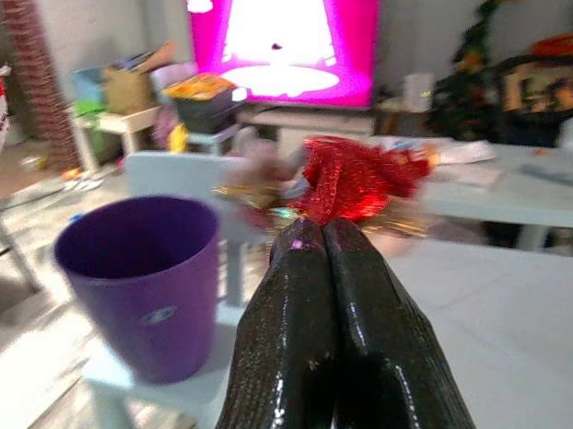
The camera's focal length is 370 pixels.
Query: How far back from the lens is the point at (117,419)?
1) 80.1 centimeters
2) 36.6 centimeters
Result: 1
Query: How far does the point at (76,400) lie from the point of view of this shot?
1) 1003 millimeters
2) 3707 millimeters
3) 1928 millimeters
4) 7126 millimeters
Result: 1
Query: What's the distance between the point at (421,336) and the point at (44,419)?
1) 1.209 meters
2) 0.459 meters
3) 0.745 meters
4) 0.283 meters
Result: 1
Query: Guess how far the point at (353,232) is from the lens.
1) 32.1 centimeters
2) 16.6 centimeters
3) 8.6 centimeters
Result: 3
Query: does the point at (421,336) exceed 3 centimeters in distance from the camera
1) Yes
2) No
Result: 1
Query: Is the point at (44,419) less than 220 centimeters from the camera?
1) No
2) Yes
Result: 2
